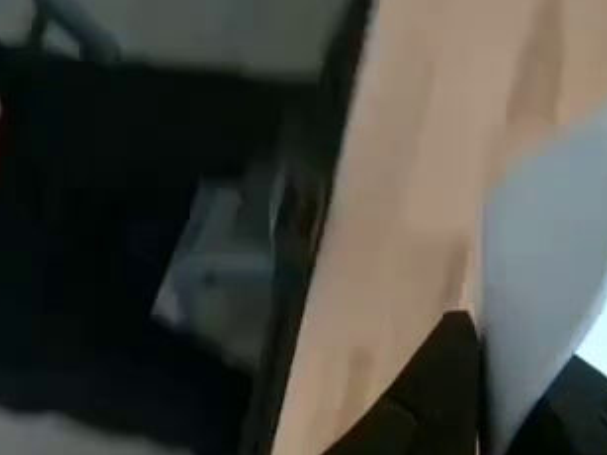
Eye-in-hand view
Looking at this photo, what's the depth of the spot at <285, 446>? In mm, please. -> The spot at <285, 446> appears at a camera distance of 371 mm.
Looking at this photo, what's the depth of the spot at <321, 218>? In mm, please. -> The spot at <321, 218> appears at a camera distance of 401 mm.
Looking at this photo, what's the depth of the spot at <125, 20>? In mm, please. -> The spot at <125, 20> appears at a camera distance of 1567 mm.
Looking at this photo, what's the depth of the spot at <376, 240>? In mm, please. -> The spot at <376, 240> appears at a camera distance of 379 mm.
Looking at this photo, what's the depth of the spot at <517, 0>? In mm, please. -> The spot at <517, 0> appears at a camera distance of 380 mm.
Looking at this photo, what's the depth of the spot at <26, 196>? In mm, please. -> The spot at <26, 196> appears at a camera distance of 606 mm.
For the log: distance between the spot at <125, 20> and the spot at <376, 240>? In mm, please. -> In the real scene, the spot at <125, 20> and the spot at <376, 240> are separated by 1354 mm, point to point.
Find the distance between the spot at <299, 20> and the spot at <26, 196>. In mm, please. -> Straight-line distance, the spot at <299, 20> to the spot at <26, 196>: 851 mm.
